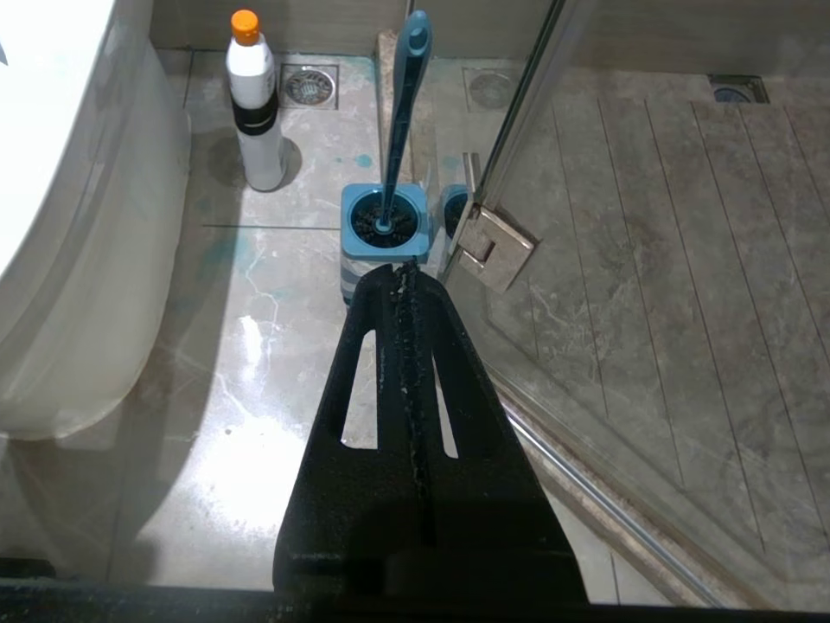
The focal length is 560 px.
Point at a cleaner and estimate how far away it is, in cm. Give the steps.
Location: (251, 67)
Edge pixels: (232, 103), (278, 96)
Span in pixels = sqrt((278 - 232)**2 + (103 - 96)**2) = 47 px
True span ~ 5.8 cm
Depth = focal length * true span / span in pixels = 560 * 5.8 / 47 = 69.1 cm
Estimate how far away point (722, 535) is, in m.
0.639
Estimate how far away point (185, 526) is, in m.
0.645
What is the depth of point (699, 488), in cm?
65.8
